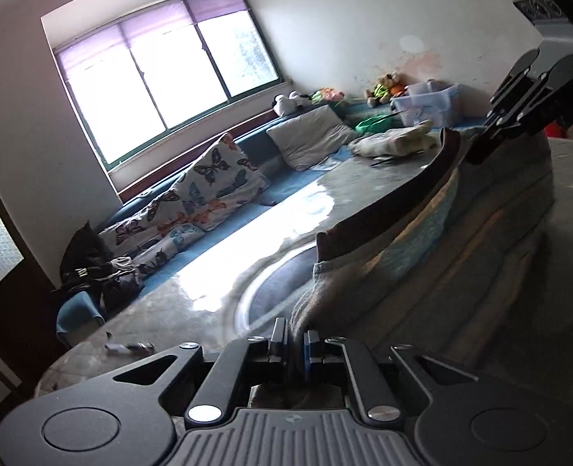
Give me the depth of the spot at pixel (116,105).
233.8 centimetres
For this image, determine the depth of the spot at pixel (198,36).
254.4 centimetres
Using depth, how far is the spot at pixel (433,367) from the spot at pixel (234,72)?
328.6 centimetres
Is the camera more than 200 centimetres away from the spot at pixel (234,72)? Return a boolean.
true
